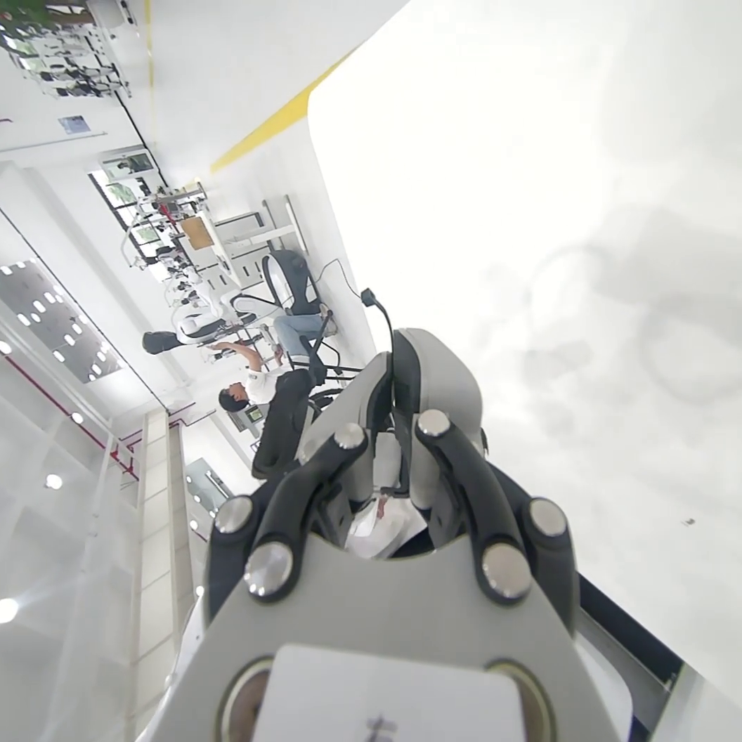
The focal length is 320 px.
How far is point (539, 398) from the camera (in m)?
0.305
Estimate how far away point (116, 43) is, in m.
3.671
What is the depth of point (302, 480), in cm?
7.4
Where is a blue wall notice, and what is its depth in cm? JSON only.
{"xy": [74, 124], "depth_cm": 449.7}
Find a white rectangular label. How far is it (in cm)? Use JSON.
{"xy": [382, 691], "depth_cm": 4.3}
